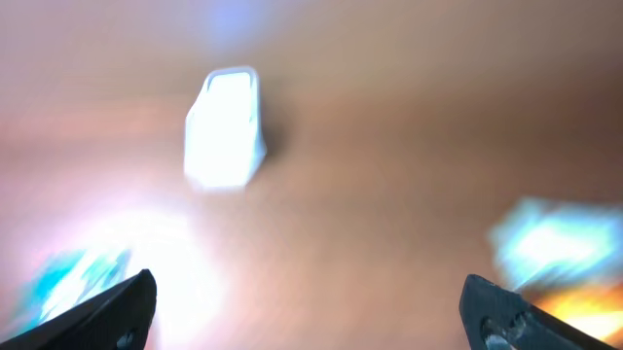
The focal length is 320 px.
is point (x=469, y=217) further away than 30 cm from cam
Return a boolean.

True

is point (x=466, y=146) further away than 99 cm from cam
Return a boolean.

False

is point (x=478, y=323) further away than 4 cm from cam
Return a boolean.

True

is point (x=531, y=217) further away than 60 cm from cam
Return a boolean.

False

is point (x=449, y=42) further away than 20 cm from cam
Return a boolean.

True

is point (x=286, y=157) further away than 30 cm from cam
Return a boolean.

True

